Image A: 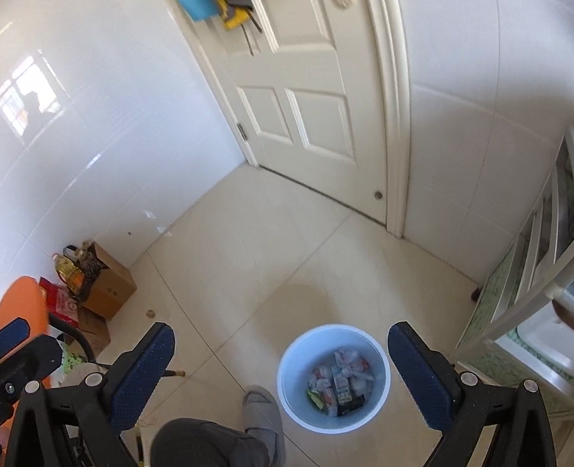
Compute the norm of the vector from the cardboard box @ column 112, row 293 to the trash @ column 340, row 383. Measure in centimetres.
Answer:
about 100.7 cm
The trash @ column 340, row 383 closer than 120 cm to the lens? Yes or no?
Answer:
yes
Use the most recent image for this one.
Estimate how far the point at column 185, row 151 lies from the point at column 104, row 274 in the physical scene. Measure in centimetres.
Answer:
about 67.6 cm
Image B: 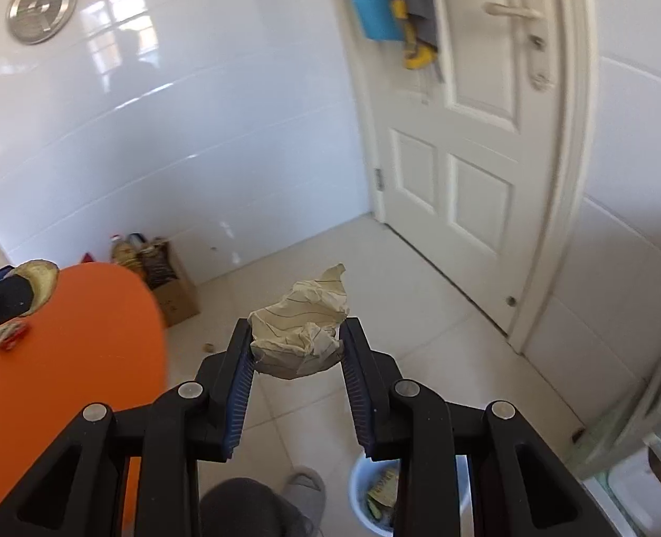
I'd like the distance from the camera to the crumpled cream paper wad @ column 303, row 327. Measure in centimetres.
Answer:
about 11.6 cm
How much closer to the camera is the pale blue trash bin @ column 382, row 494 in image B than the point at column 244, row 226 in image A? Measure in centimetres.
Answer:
49.5 cm
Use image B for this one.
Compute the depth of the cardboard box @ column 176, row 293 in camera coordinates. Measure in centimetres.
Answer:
about 110.7 cm
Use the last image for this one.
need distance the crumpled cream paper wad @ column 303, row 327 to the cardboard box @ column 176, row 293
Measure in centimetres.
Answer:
about 113.7 cm
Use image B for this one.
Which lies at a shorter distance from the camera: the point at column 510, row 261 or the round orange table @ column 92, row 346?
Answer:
the round orange table @ column 92, row 346
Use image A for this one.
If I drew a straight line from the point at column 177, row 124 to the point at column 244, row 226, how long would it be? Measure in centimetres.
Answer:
about 57.4 cm
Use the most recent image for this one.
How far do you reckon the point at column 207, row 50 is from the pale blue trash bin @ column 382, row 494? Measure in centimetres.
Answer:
about 135.9 cm
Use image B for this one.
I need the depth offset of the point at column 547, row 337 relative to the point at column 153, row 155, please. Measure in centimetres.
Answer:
about -21.6 cm
